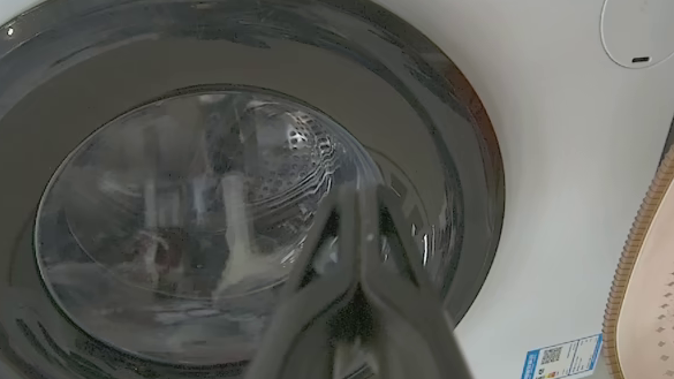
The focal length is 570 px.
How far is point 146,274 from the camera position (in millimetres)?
507

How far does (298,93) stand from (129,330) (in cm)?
27.5

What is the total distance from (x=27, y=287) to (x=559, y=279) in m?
0.490

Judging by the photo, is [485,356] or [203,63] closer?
[203,63]

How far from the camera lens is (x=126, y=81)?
36.9 cm

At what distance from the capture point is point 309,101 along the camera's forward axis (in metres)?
0.409

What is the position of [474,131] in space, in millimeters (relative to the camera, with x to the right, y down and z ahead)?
(107, -45, 440)

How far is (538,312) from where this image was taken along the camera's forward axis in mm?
621

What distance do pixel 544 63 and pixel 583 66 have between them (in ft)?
0.118

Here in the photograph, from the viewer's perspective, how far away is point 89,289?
1.573ft

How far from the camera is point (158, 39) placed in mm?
360

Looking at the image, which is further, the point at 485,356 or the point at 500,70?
the point at 485,356

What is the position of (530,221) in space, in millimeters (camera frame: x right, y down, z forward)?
(184, 30, 539)

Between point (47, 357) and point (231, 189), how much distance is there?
0.200 metres

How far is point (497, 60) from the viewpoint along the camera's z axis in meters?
0.438

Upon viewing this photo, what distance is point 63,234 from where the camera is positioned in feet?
1.432

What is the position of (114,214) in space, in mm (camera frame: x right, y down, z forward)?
(-175, 19, 458)

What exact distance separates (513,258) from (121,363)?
0.377 meters

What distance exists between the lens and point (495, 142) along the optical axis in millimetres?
458

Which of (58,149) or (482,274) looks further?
(482,274)

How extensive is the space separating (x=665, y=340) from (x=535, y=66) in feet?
0.903
